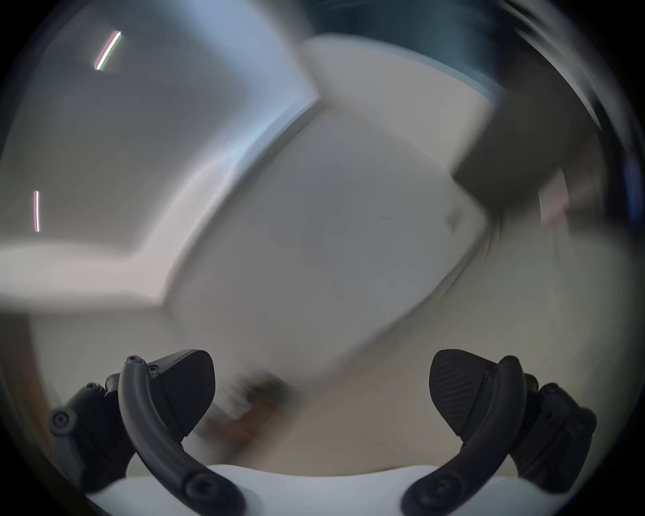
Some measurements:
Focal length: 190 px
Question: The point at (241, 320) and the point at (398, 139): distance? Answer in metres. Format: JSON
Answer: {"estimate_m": 2.19}

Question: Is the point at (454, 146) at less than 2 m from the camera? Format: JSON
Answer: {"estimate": true}

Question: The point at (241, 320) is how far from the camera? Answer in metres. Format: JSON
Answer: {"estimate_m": 1.62}

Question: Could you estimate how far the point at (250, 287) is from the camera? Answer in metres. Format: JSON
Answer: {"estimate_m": 1.62}

